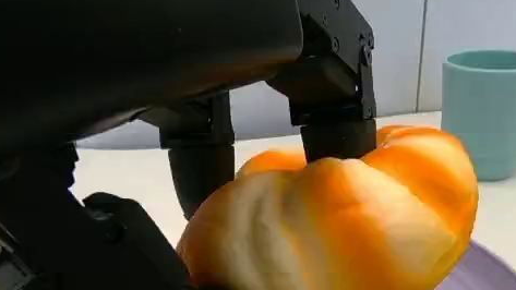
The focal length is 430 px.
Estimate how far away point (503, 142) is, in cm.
33.9
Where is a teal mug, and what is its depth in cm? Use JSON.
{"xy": [491, 86], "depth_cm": 31.5}
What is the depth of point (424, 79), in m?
0.497
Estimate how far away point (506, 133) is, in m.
0.335
